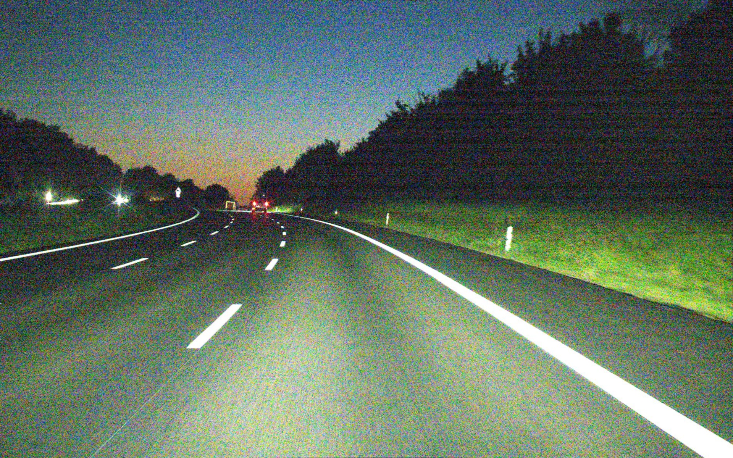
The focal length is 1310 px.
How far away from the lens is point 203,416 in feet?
31.6

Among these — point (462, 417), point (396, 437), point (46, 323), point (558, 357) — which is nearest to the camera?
point (396, 437)

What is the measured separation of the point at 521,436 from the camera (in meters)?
8.81

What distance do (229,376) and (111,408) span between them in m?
2.13

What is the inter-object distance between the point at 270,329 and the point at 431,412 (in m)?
6.69

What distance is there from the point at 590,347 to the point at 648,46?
160ft

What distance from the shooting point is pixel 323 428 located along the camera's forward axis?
9293mm

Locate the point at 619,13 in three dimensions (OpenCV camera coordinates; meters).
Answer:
(12.56, -10.32, 64.35)

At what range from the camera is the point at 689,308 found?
65.9 ft

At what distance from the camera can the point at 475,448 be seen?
8.41 meters

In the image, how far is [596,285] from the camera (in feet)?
83.4

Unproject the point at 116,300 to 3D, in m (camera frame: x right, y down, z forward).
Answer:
(-4.02, 1.23, 21.23)

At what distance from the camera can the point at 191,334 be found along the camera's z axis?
1572 cm

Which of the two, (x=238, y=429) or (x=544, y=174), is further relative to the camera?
(x=544, y=174)

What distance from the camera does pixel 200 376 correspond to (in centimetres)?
1197

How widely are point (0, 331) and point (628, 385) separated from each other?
829cm

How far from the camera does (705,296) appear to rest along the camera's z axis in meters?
20.9

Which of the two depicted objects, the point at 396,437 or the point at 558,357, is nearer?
the point at 396,437

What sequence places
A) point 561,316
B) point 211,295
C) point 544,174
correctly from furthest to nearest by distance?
point 544,174, point 211,295, point 561,316

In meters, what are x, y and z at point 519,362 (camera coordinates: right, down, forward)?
(1.54, 1.36, 12.98)

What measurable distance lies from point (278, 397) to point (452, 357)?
3304 millimetres

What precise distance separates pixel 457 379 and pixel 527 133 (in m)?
60.2

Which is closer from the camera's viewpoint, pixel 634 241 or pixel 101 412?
pixel 101 412
